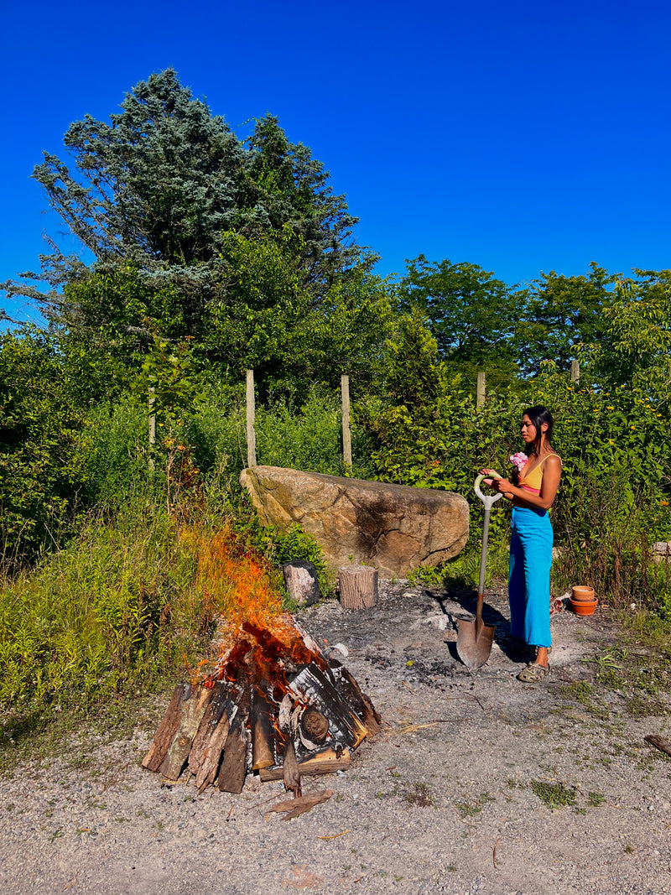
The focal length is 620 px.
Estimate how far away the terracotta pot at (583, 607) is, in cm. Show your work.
Edges: (570, 605), (597, 604)
Actual size ≈ 25.0 cm
Size in pixels = √((597 - 570)² + (605 - 604)²) = 27 px
Depth = focal length · actual size / size in pixels = 620 · 25.0 / 27 = 574.1 cm
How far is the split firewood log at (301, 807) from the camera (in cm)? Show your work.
Edges: (271, 811), (331, 790)
Actual size ≈ 30.9 cm
Size in pixels = √((331 - 271)² + (811 - 790)²) = 64 px
Depth = focal length · actual size / size in pixels = 620 · 30.9 / 64 = 299.3 cm
